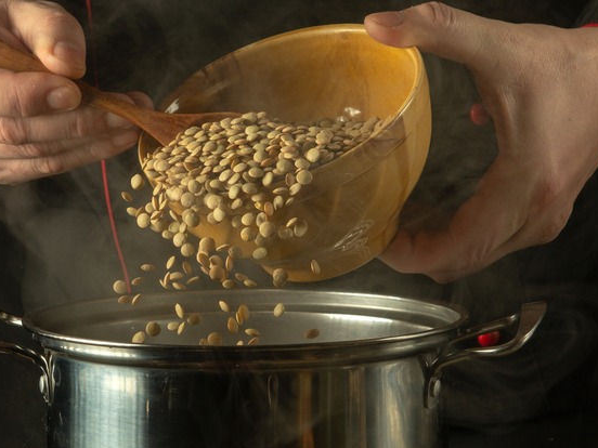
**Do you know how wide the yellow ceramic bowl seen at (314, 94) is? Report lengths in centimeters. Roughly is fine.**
13 cm

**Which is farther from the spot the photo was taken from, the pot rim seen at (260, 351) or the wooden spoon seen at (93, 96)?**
the wooden spoon

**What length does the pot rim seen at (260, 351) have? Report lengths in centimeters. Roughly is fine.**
19 cm

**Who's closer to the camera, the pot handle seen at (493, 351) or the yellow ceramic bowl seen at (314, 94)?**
the pot handle

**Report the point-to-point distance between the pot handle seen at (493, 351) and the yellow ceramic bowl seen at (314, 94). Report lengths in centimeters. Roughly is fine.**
21 cm

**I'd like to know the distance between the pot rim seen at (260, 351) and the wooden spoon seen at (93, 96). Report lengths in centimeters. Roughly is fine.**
20 cm

